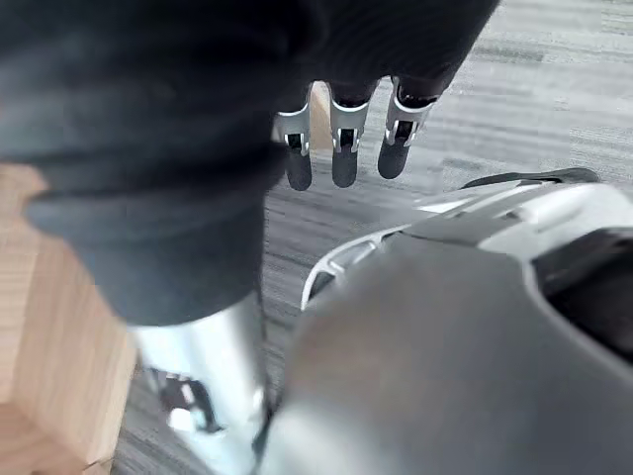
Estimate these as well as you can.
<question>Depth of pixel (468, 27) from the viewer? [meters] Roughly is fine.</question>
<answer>Roughly 0.07 meters.</answer>
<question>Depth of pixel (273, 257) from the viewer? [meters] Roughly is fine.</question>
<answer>Roughly 0.67 meters.</answer>
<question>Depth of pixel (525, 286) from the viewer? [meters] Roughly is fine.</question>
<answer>Roughly 0.10 meters.</answer>
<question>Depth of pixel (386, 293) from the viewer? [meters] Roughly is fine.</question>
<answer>Roughly 0.11 meters.</answer>
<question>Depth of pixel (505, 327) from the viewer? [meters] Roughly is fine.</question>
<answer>Roughly 0.09 meters.</answer>
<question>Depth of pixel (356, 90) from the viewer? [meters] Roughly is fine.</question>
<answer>Roughly 0.11 meters.</answer>
